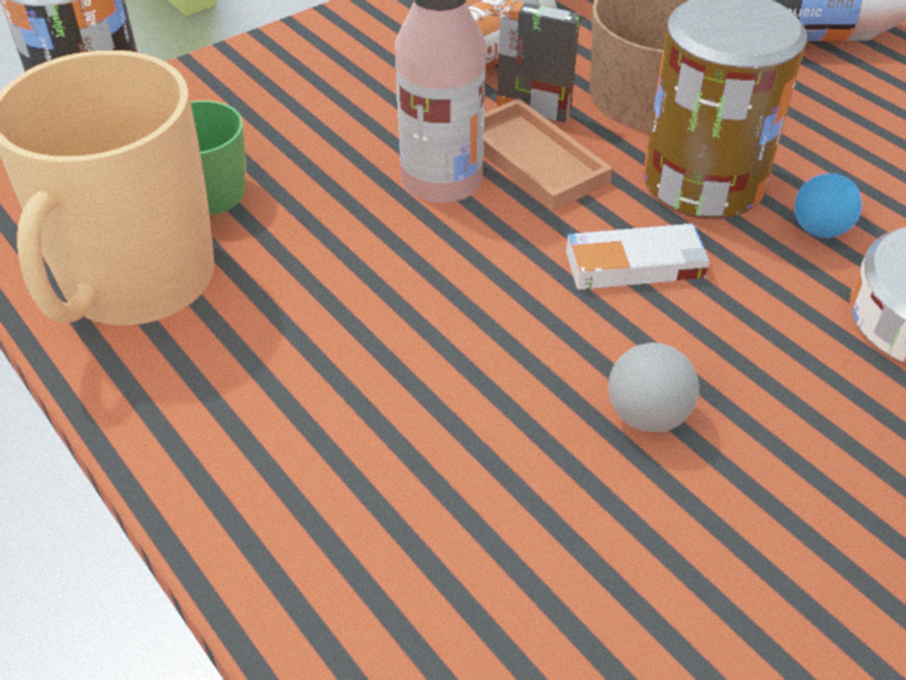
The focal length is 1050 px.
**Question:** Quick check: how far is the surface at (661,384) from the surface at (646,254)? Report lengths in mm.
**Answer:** 119 millimeters.

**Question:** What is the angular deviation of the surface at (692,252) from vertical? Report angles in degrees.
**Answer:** 89 deg.

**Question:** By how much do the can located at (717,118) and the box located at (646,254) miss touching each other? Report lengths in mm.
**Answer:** 19 millimeters.

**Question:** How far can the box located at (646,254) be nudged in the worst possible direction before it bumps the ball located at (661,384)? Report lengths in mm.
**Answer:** 71 millimeters.

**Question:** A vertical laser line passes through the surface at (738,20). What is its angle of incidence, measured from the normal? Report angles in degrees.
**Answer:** 0 deg.

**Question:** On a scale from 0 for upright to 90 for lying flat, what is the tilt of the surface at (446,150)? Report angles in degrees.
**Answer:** 0 deg.

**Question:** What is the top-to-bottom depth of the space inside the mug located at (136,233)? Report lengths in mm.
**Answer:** 106 millimeters.

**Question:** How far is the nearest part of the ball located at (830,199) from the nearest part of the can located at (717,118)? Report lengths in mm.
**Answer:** 20 millimeters.

